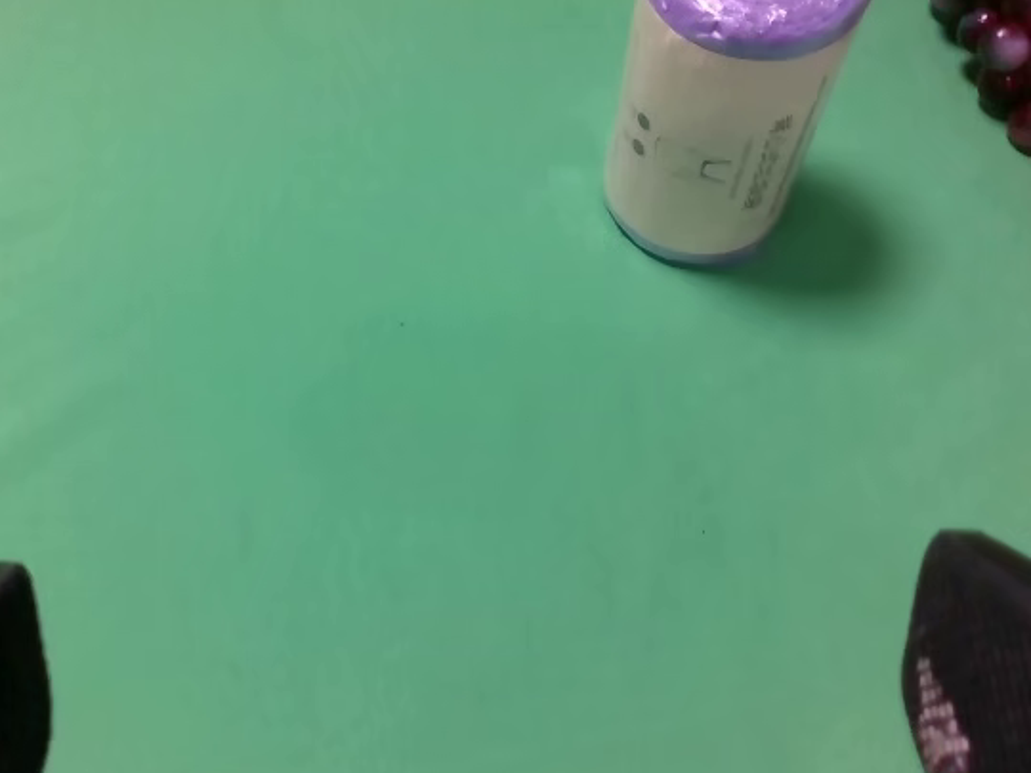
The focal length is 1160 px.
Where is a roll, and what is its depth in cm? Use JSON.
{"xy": [734, 77], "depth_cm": 33.4}
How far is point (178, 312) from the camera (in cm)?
40.4
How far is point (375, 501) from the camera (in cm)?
36.8
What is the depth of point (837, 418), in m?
0.38
